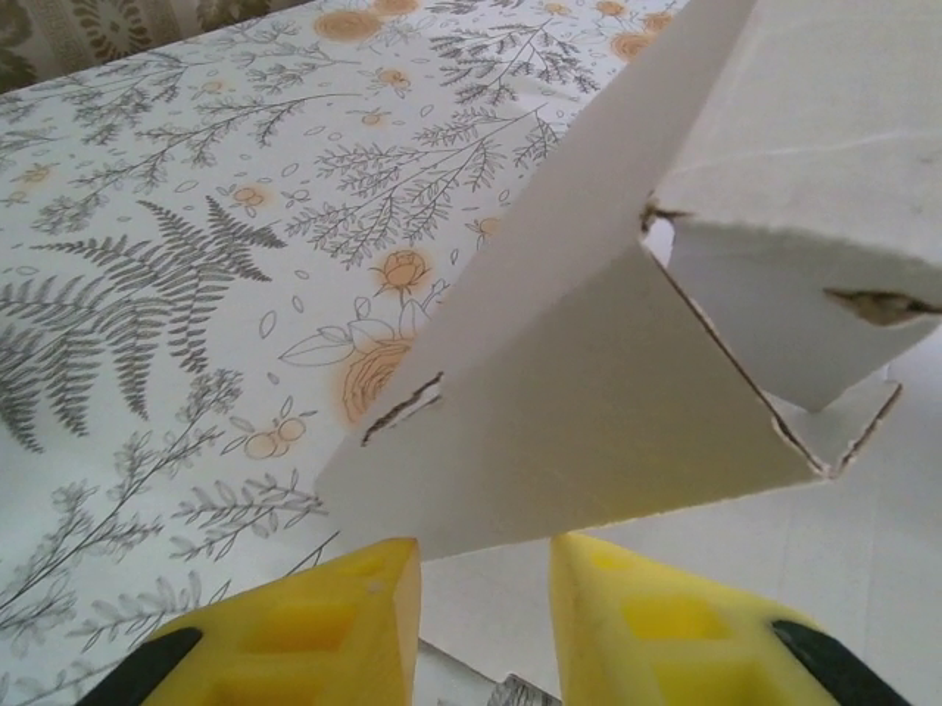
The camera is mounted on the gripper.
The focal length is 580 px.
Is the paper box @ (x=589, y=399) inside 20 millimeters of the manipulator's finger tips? No.
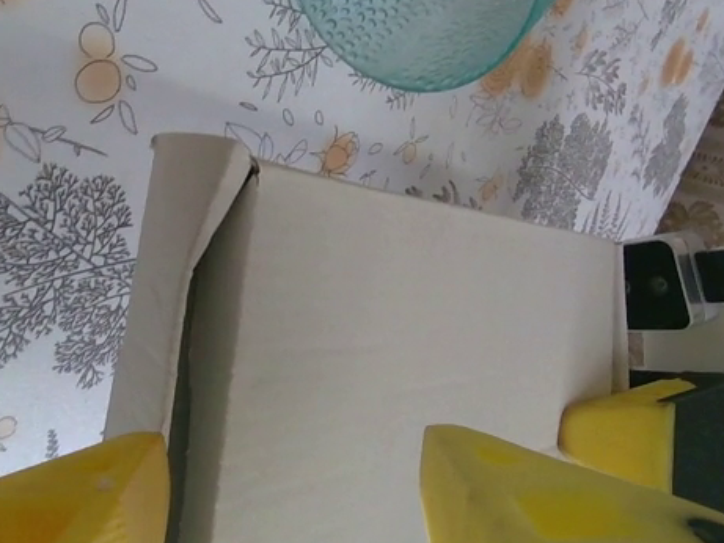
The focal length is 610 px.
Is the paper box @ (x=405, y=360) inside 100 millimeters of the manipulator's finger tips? Yes.
